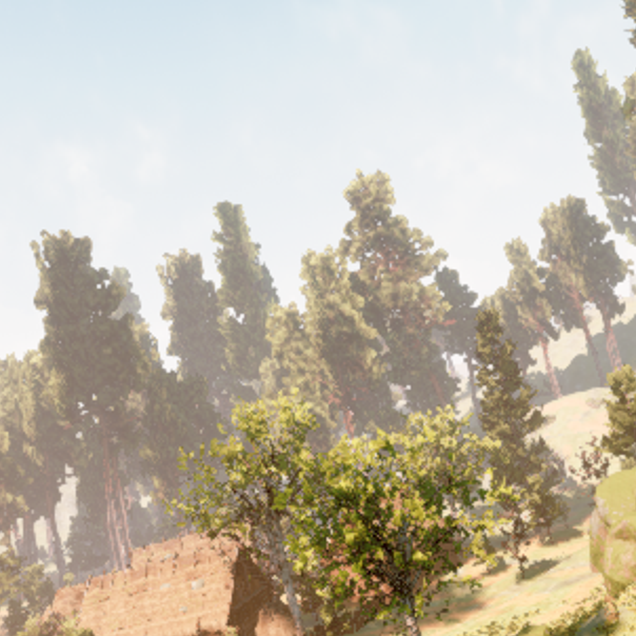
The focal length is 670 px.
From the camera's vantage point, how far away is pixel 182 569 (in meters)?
50.7

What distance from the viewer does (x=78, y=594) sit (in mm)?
65780

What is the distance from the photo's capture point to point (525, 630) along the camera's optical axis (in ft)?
68.1

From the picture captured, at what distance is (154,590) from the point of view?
49921 millimetres

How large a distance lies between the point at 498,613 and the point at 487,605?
617 centimetres

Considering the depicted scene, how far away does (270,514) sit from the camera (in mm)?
45011

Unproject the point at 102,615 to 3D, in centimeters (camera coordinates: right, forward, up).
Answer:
(-1524, 5005, -2175)

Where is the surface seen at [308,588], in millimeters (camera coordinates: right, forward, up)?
(-460, 54198, -22135)

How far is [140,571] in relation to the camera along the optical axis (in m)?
51.9

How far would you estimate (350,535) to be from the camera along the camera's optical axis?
63.3ft

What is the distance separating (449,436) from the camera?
5847cm

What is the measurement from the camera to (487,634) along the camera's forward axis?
33.3 metres

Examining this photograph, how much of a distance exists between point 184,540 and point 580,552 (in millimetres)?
42962

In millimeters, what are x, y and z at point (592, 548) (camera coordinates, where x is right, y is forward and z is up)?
(16505, 37819, -13822)
